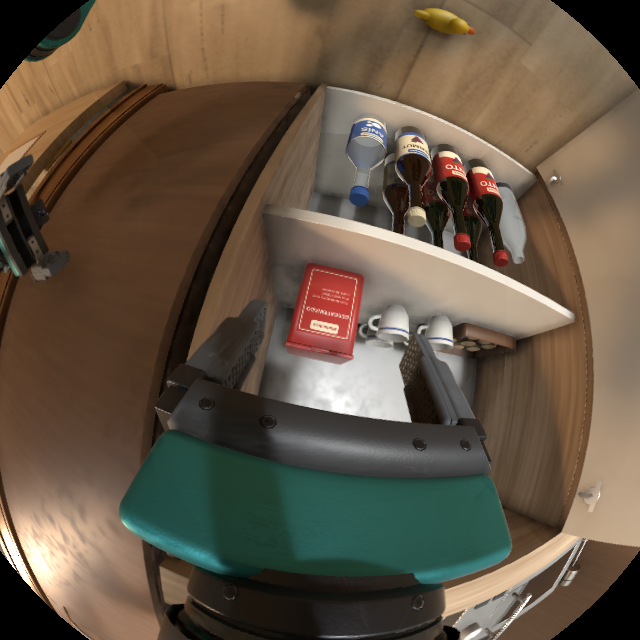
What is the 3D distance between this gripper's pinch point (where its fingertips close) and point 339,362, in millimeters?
219

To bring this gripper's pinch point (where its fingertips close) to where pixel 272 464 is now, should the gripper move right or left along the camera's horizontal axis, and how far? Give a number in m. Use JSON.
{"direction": "left", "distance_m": 0.022}

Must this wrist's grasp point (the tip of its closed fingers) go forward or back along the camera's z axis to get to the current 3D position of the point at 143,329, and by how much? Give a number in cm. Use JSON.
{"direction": "forward", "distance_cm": 1.9}

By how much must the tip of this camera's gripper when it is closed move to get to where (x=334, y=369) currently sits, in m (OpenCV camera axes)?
(0.023, 0.106, 0.394)

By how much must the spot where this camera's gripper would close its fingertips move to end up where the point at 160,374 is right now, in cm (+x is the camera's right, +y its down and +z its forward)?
(-15.4, 3.9, 2.3)

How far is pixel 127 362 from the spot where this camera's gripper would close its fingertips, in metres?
0.187

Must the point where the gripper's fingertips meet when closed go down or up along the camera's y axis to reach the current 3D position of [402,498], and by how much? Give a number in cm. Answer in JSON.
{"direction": "down", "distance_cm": 3.1}

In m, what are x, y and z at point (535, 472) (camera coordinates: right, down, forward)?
(0.434, 0.307, 0.264)

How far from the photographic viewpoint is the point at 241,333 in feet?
0.357

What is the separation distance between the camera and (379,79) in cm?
31.0

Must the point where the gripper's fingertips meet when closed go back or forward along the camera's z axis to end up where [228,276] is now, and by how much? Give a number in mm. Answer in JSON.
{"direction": "forward", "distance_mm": 52}

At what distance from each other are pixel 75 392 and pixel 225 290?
0.206 m

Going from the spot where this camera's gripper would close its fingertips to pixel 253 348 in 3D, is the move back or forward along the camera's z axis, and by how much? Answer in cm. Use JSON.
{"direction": "back", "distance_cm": 1.9}

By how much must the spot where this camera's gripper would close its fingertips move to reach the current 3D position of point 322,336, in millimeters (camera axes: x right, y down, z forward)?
(-8, 12, 159)

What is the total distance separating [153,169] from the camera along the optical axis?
0.223 meters

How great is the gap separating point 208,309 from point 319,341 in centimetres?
15.6

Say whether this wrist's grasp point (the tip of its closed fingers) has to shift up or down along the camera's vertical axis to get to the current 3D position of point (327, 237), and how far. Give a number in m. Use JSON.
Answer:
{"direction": "up", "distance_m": 0.109}

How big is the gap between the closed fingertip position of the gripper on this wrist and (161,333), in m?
0.150

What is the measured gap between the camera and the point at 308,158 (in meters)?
0.428

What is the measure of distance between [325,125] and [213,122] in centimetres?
30.2
